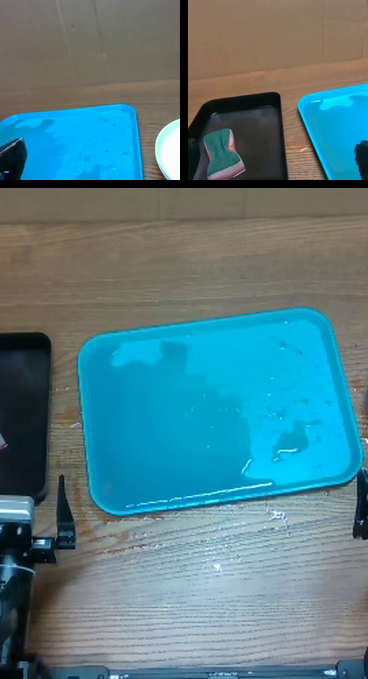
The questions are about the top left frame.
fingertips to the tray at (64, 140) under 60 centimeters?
yes
